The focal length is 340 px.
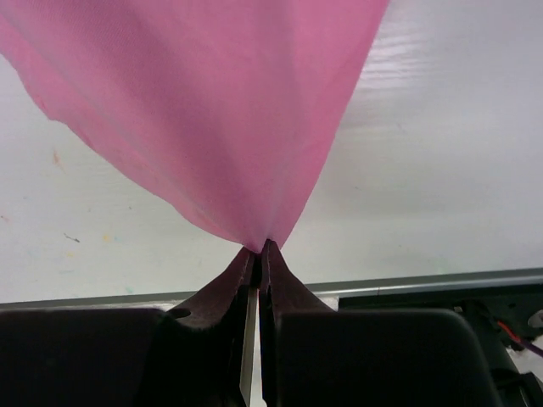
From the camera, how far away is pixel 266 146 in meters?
0.19

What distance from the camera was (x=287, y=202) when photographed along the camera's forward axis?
0.701ft

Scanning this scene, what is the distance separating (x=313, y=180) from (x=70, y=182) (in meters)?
0.15

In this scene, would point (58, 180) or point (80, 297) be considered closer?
point (58, 180)

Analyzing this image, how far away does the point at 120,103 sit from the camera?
17.5 centimetres

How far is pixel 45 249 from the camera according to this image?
0.25 meters

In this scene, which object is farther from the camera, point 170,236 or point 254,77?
point 170,236

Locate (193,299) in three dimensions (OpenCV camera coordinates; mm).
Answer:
(-21, 24, 86)

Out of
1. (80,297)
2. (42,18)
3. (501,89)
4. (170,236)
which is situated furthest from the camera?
(80,297)

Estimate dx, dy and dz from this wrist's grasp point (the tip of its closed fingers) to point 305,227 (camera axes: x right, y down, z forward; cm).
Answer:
(2.8, -0.4, 8.7)

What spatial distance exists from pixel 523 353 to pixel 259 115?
38.2cm

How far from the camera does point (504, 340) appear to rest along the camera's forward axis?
332 mm

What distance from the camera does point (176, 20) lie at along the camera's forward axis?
15.7cm

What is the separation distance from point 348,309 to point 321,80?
196 millimetres

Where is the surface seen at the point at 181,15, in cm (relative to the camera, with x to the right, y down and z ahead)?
(-4.3, -8.9, 15.6)

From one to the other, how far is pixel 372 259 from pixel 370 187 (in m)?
0.07

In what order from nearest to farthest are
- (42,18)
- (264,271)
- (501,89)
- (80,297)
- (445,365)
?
(445,365), (264,271), (42,18), (501,89), (80,297)

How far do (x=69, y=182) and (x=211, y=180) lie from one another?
0.299ft

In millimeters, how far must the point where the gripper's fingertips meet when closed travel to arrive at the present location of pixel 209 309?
72

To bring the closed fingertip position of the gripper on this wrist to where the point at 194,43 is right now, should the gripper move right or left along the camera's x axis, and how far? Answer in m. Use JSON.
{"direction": "left", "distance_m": 0.033}

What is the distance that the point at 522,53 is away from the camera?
0.540ft

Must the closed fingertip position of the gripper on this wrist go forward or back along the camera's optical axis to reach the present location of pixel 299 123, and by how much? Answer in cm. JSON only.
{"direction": "forward", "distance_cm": 3.7}

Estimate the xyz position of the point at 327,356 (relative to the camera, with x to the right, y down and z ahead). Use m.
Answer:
(0.005, 0.014, 0.030)

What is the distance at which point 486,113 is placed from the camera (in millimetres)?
184

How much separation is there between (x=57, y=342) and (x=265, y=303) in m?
0.06

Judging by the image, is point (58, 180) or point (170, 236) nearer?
point (58, 180)

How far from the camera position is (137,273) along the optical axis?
0.26 metres
